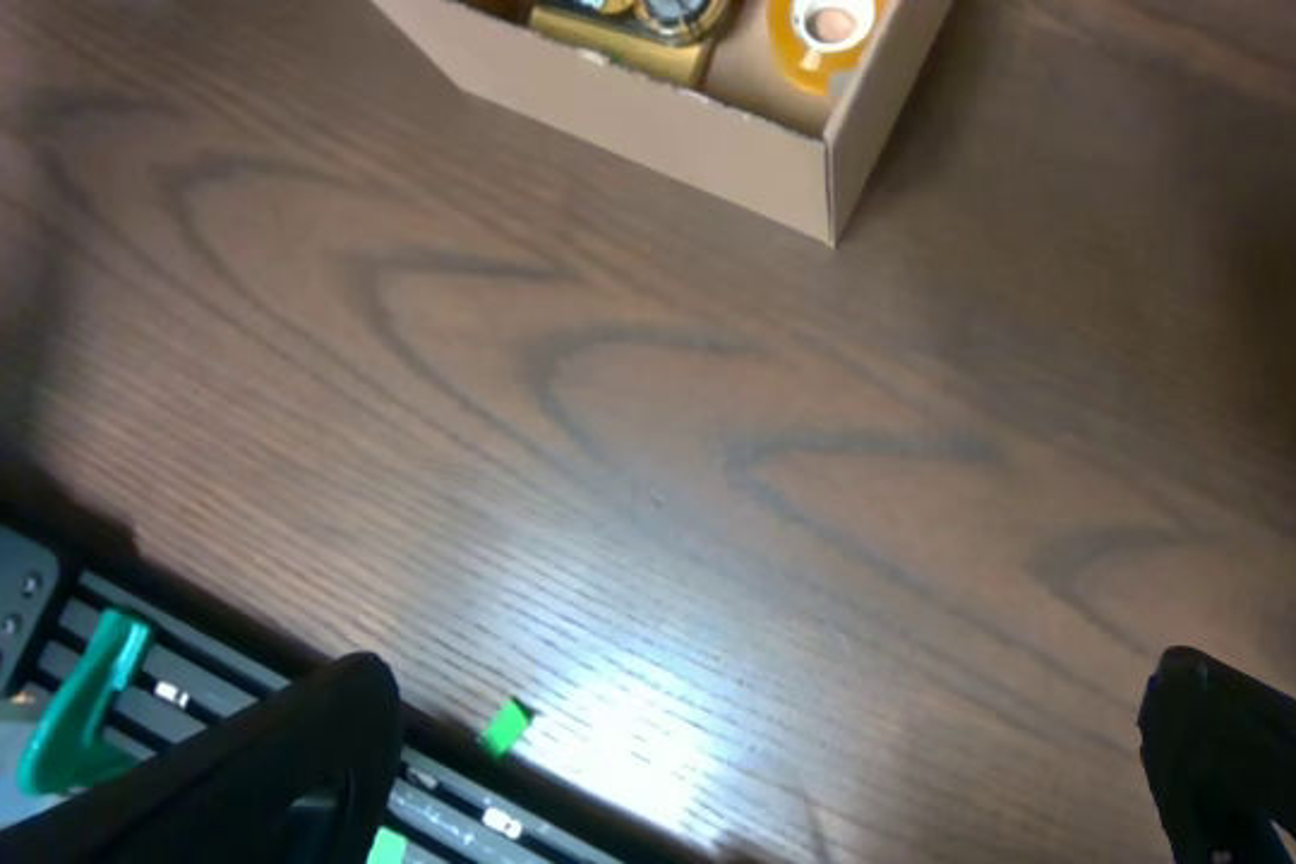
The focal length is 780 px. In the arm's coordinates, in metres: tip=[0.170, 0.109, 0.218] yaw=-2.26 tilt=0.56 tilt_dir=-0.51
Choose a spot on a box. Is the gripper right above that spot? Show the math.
Box: at (783, 164)
Going straight down, the gripper lands at: (820, 581)
Error right in the picture ≈ -0.009 m
Error up in the picture ≈ 0.145 m
Picture right, in the arm's axes = (cos(yaw), sin(yaw)) = (cos(-2.26), sin(-2.26)) = (-0.636, -0.772)
Picture up, in the arm's axes = (-sin(yaw), cos(yaw)) = (0.772, -0.636)
Move = error right × picture right + error up × picture up = -0.009 × (-0.636, -0.772) + 0.145 × (0.772, -0.636) = (0.118, -0.085) m
Goal = tip + move = (0.170, 0.109) + (0.118, -0.085) = (0.288, 0.024) m
Distance to move = √(0.118² + (-0.085)²) = 0.145 m
Lined up (within 0.02 m)? 0.145 ≥ 0.02, so no
